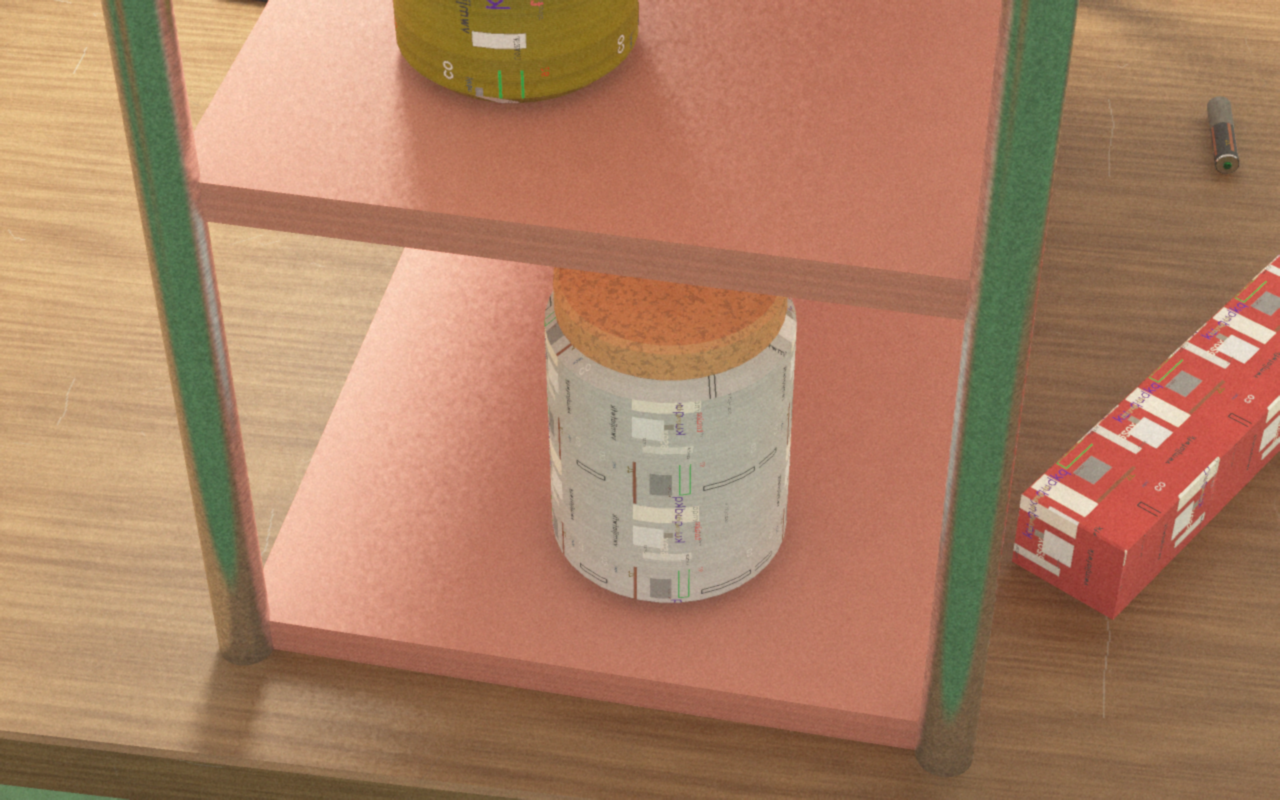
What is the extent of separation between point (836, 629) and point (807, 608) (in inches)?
0.54

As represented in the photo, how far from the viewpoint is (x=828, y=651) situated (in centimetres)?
83.6

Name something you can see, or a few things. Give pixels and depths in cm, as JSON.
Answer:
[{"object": "jar", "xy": [668, 431], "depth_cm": 78.9}]

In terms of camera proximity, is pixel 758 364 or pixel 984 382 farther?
pixel 758 364

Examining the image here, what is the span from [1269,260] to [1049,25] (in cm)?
43.6

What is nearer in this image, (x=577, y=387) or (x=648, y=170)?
(x=648, y=170)

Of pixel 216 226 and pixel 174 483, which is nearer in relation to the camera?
pixel 174 483

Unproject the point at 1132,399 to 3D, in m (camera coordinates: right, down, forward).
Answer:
(0.182, 0.000, 0.898)

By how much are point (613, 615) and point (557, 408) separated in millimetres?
82

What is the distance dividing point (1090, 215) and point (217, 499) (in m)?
0.42

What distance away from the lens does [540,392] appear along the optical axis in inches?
36.76

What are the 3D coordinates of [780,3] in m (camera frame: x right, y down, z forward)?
(0.045, -0.128, 0.785)

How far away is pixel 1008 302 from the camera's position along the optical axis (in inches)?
26.47

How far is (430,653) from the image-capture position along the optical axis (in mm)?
841

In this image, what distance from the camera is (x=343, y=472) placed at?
90.2 centimetres

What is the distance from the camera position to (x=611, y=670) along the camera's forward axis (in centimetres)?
83.0

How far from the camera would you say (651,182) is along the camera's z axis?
71.6cm

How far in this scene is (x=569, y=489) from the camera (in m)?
0.83
